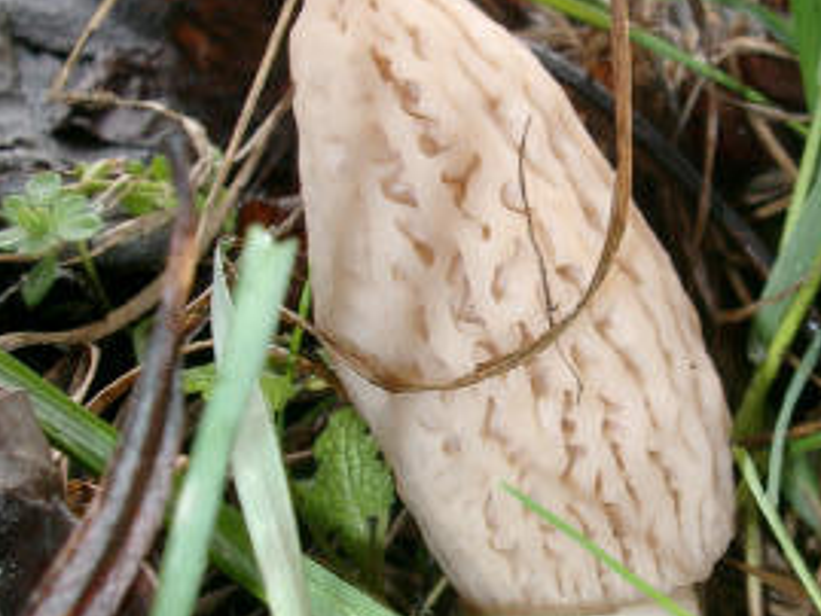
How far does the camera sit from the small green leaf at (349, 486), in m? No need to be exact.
roughly 0.18 meters

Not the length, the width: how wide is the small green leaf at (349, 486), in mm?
roughly 9 millimeters

